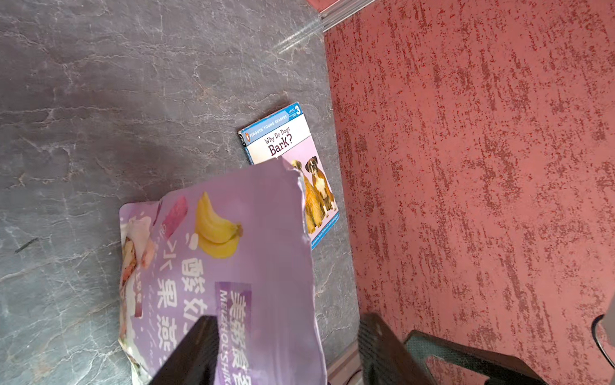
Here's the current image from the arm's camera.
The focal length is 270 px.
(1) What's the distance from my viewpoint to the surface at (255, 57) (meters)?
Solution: 0.450 m
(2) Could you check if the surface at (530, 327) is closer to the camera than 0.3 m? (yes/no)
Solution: No
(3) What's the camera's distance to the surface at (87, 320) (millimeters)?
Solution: 232 mm
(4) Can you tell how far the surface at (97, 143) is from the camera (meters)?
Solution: 0.249 m
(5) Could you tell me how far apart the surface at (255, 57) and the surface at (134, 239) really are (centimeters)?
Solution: 34.2 cm
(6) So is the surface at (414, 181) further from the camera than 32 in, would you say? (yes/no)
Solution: No
